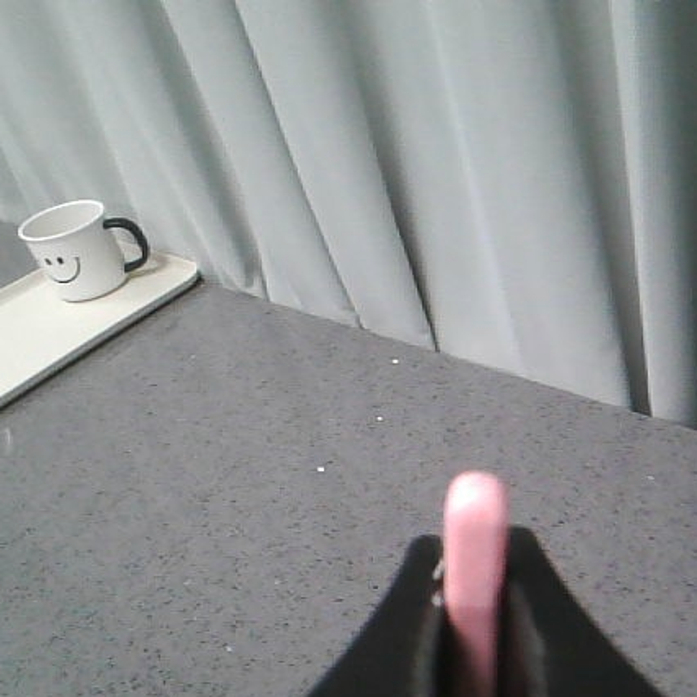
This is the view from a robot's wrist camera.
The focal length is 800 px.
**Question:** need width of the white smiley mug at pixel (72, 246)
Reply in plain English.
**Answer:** The real-world width of the white smiley mug at pixel (72, 246) is close to 10.0cm.

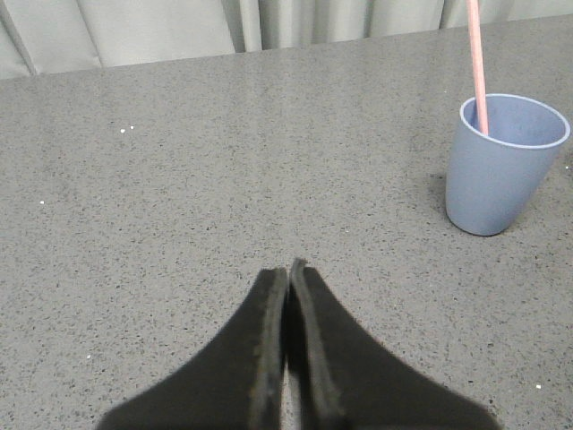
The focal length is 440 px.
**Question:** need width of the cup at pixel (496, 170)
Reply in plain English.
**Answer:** The real-world width of the cup at pixel (496, 170) is close to 7.0cm.

